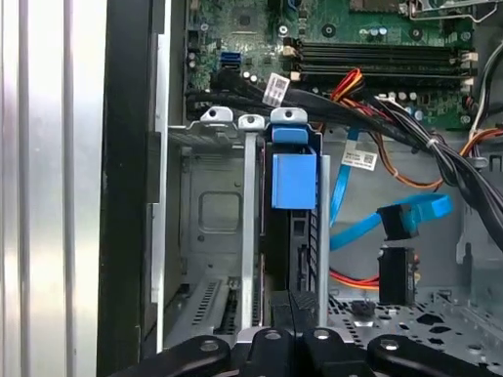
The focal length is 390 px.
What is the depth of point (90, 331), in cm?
33.9
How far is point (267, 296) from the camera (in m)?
0.19
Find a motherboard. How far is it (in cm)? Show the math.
Pixel: (301, 0)
Edge pixels: (188, 25), (472, 25)
Span in the image = 472 - 188 = 284 px
Actual span ≈ 24.2 cm
Depth = focal length · actual span / span in the image = 390 · 24.2 / 284 = 33.2 cm
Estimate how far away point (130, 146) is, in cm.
16.7
